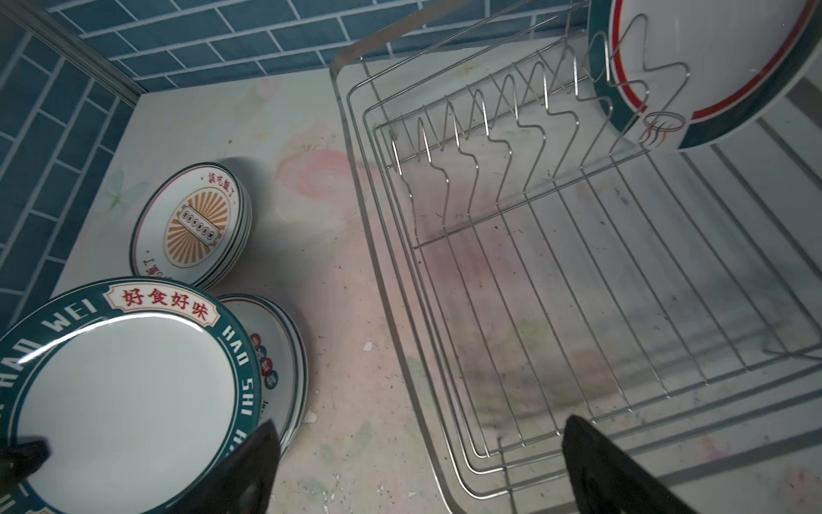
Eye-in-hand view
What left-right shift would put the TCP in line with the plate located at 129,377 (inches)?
Taken left-right from the claw, the plate located at 129,377 is located 9.3 inches to the left.
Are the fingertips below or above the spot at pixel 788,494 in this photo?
In the photo, the fingertips are above the spot at pixel 788,494.
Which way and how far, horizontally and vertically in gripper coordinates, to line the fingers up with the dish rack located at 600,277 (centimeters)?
The in-plane displacement from the gripper axis to the dish rack located at 600,277 amounts to 18.7 centimeters to the right and 4.9 centimeters down.
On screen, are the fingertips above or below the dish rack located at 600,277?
The fingertips appear below the dish rack located at 600,277 in the photo.
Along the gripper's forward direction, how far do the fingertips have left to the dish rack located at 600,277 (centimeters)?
The gripper's remaining advance to be level with the dish rack located at 600,277 is 19.2 centimeters.
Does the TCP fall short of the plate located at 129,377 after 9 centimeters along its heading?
yes
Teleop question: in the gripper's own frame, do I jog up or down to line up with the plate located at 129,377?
For pointing at the plate located at 129,377, the required vertical shift in gripper coordinates is down.
